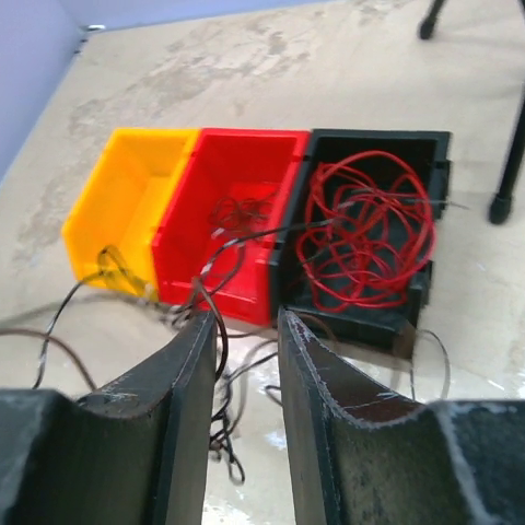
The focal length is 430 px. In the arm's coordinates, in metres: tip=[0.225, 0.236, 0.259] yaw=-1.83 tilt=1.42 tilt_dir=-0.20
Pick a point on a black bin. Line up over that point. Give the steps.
Black bin: pixel (369, 327)
Going straight down, the gripper lands at: (361, 432)
Gap right in the image ≈ 0.022 m
Gap up in the image ≈ 0.070 m
Image right, in the arm's axes = (cos(yaw), sin(yaw)) = (cos(-1.83), sin(-1.83)) = (-0.256, -0.967)
Image up, in the arm's axes = (-sin(yaw), cos(yaw)) = (0.967, -0.256)
Move = gap right × image right + gap up × image up = 0.022 × (-0.256, -0.967) + 0.070 × (0.967, -0.256) = (0.062, -0.039) m
New position = tip + move = (0.225, 0.236) + (0.062, -0.039) = (0.287, 0.197) m
Length of the move = √(0.062² + (-0.039)²) = 0.073 m
Lined up already (within 0.02 m)? 0.073 ≥ 0.02, so no
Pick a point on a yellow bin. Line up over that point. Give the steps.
Yellow bin: pixel (121, 205)
Going straight down, the gripper lands at: (361, 432)
Gap right in the image ≈ -0.241 m
Gap up in the image ≈ 0.265 m
Image right, in the arm's axes = (cos(yaw), sin(yaw)) = (cos(-1.83), sin(-1.83)) = (-0.256, -0.967)
Image up, in the arm's axes = (-sin(yaw), cos(yaw)) = (0.967, -0.256)
Move = gap right × image right + gap up × image up = -0.241 × (-0.256, -0.967) + 0.265 × (0.967, -0.256) = (0.318, 0.165) m
New position = tip + move = (0.225, 0.236) + (0.318, 0.165) = (0.543, 0.401) m
Length of the move = √(0.318² + 0.165²) = 0.358 m
Lined up already (within 0.02 m)? 0.358 ≥ 0.02, so no
